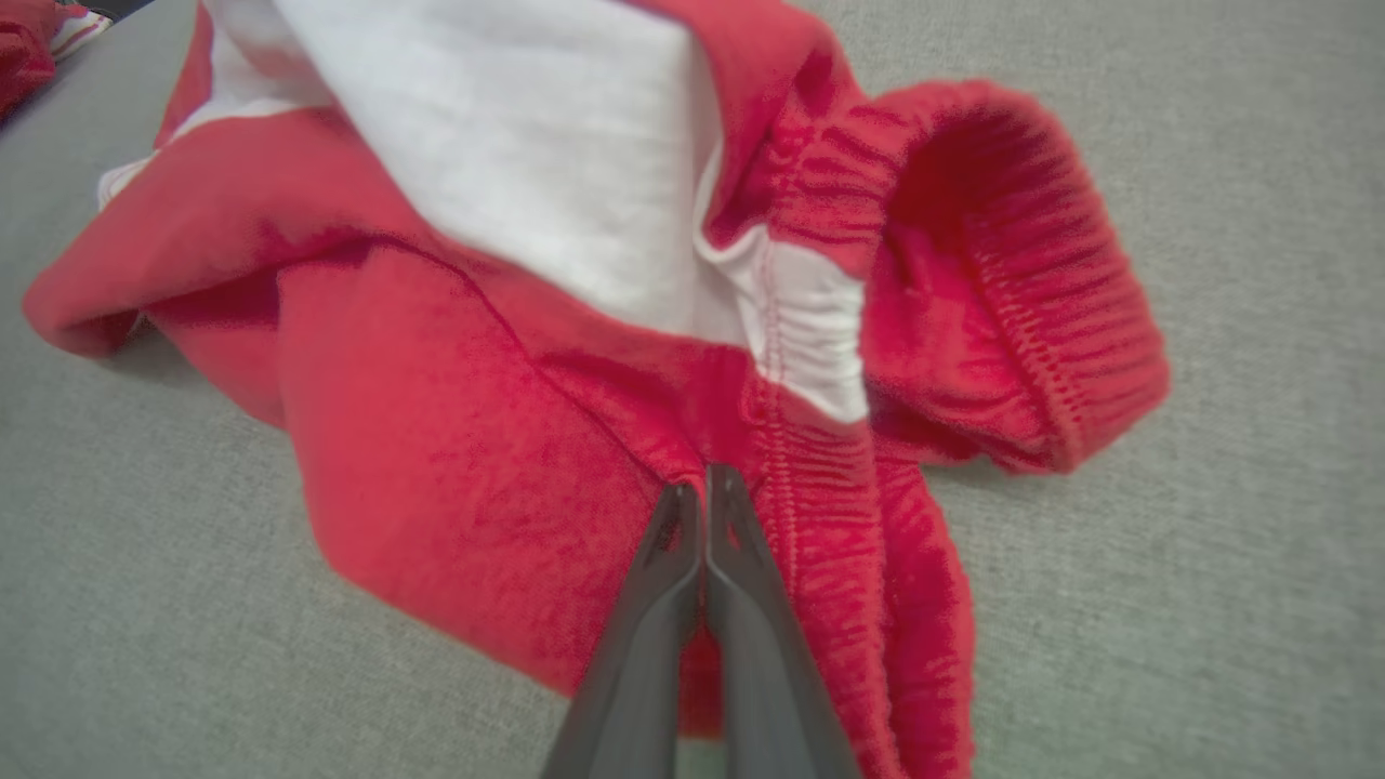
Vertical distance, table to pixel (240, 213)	0.04 metres
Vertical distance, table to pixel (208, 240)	0.04 metres
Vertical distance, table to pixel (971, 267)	0.02 metres
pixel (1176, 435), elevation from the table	0.00 metres
